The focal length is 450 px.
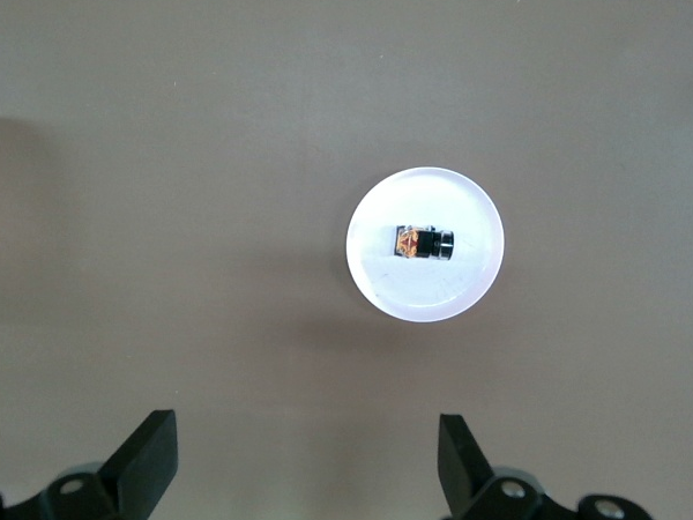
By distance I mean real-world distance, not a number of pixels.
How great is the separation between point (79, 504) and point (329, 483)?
0.570 m

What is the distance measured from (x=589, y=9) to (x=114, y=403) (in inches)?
29.53

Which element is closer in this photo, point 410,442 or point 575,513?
point 575,513

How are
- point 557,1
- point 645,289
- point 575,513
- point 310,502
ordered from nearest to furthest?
point 575,513 → point 557,1 → point 645,289 → point 310,502

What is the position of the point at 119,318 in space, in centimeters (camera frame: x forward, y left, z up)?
(57.0, 29.3, -7.5)

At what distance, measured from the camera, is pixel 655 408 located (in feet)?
1.888

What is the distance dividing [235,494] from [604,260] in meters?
0.575

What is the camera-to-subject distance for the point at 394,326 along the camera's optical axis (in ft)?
1.848

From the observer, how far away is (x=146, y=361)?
58.1 cm

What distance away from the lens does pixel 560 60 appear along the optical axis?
498 mm

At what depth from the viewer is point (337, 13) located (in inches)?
19.42

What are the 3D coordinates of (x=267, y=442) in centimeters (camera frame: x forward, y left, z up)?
(59.9, 10.7, -24.6)

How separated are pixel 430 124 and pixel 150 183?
33.9 centimetres

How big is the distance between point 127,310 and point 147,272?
0.193ft

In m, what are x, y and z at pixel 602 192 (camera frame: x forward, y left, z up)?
(0.524, -0.300, 0.079)

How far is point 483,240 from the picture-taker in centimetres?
53.3

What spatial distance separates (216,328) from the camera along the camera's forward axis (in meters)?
0.569

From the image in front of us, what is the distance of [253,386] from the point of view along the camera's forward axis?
1.915 ft

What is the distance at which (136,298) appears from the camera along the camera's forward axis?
0.564 metres

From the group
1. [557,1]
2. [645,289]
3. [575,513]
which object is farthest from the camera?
[645,289]

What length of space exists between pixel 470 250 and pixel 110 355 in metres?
0.481
